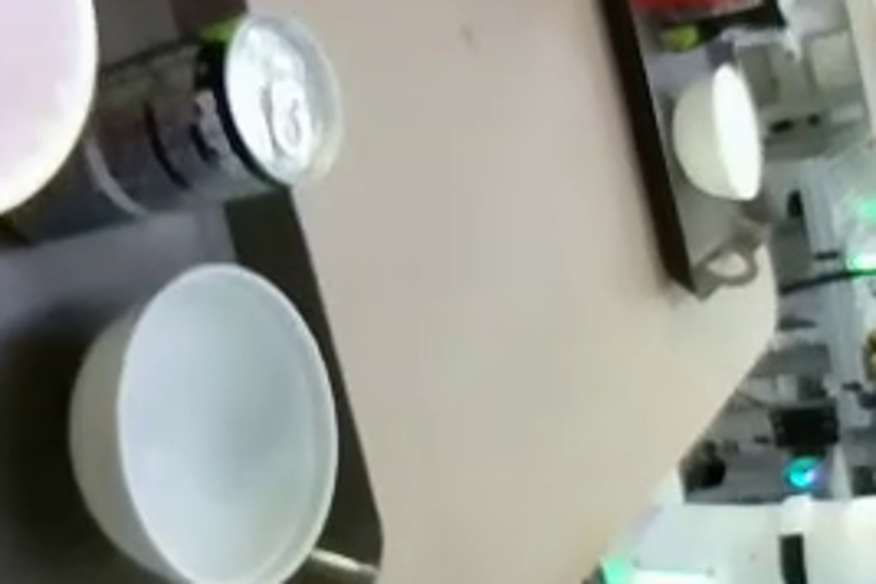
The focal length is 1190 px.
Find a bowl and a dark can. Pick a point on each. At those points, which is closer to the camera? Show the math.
Bowl: at (201, 424), depth ≈ 43.4 cm
Dark can: at (214, 116), depth ≈ 32.0 cm
Depths: 32.0 < 43.4
Closer to the camera: dark can
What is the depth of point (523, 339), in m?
0.728
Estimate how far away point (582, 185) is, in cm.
82.5
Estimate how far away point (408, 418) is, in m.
0.609
